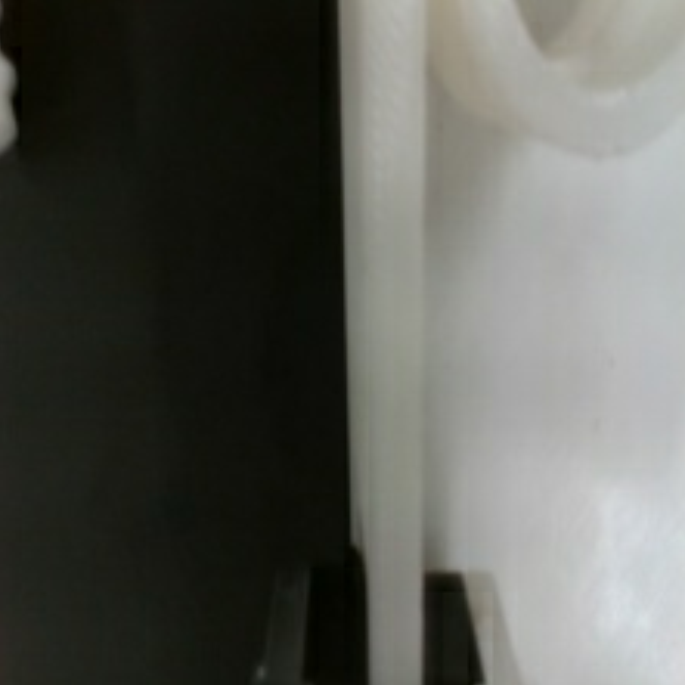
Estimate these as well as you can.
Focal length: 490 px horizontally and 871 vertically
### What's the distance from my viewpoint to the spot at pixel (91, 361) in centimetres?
13.0 centimetres

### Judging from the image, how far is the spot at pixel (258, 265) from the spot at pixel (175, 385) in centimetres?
2.9 centimetres

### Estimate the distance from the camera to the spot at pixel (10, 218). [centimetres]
12.6 centimetres

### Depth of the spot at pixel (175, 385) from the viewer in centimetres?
13.0 centimetres

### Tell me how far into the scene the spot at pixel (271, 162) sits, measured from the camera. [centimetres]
12.5 centimetres

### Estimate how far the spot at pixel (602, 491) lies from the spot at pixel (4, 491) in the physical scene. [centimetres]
15.7 centimetres

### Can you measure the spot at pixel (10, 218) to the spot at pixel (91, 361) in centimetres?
2.8 centimetres

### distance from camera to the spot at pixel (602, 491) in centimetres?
12.6 centimetres

